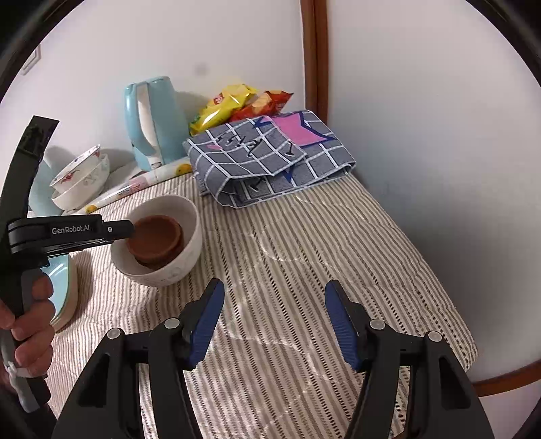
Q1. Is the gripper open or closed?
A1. The gripper is open.

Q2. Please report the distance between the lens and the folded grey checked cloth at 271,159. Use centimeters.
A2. 33.6 centimetres.

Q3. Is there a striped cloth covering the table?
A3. Yes, a striped cloth covers the table.

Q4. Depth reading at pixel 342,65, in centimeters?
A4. 37.8 centimetres.

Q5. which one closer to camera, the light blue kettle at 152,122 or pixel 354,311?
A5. Pixel 354,311.

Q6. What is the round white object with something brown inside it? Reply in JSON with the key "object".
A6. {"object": "bowl"}

